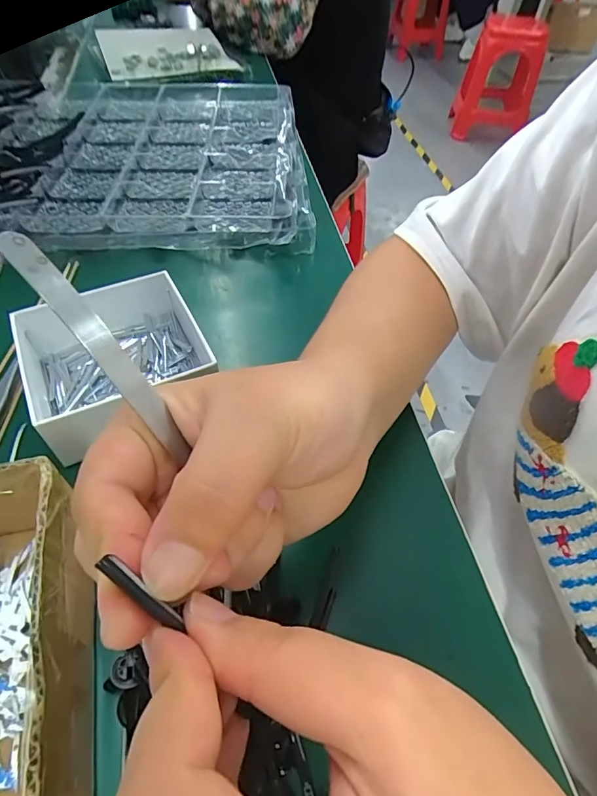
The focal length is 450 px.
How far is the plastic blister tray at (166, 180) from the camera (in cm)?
47.0
